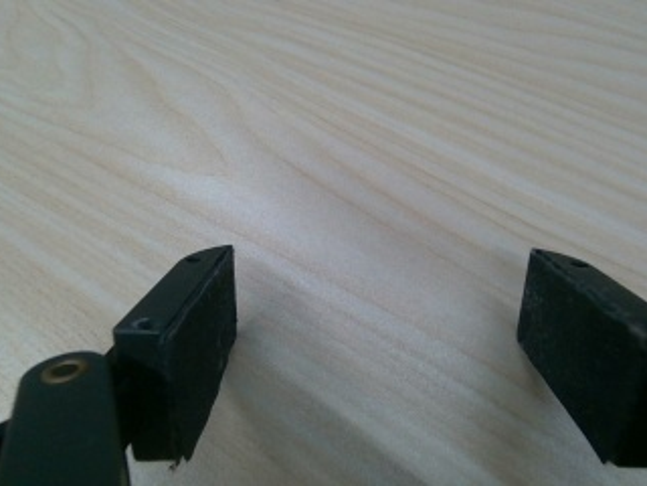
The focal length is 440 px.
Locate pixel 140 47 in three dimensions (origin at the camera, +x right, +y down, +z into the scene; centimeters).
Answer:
(-6.7, -7.2, 16.3)

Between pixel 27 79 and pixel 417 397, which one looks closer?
pixel 417 397

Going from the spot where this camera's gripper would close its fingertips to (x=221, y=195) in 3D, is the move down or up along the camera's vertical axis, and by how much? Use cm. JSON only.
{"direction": "up", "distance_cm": 2.2}

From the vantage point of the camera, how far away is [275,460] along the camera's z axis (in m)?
0.095

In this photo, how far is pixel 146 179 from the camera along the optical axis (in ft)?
0.436

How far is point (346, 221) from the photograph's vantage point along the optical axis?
0.406 feet

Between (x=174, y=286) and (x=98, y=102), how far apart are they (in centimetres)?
10.6

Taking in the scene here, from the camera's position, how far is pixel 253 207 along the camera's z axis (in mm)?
127

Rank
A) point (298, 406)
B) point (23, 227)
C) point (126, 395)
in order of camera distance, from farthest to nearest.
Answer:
point (23, 227), point (298, 406), point (126, 395)

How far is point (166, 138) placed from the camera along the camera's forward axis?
14.0 centimetres

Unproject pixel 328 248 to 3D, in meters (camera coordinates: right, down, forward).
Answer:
(0.001, 0.001, 0.120)

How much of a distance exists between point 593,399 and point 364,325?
0.052 meters

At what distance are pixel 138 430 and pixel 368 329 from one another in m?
0.059

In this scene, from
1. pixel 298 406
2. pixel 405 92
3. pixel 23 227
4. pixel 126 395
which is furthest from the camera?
pixel 405 92

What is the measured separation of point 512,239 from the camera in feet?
0.393

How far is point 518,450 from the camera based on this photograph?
95mm

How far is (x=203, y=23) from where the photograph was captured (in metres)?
0.168

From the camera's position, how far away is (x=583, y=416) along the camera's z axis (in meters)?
0.073

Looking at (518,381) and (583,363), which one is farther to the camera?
(518,381)

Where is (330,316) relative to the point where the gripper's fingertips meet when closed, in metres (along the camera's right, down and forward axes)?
(-0.010, 0.010, -0.001)

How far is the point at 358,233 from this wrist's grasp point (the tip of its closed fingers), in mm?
15

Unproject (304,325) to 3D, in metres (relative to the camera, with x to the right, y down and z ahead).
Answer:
(-0.005, 0.020, 0.110)

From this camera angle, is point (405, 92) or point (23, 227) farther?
point (405, 92)

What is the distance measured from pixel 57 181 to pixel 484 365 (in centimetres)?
13.1

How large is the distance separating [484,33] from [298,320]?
0.129 m

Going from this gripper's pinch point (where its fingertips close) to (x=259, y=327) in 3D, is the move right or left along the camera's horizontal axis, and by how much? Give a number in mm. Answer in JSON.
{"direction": "left", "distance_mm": 28}

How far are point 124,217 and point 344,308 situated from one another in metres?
0.068
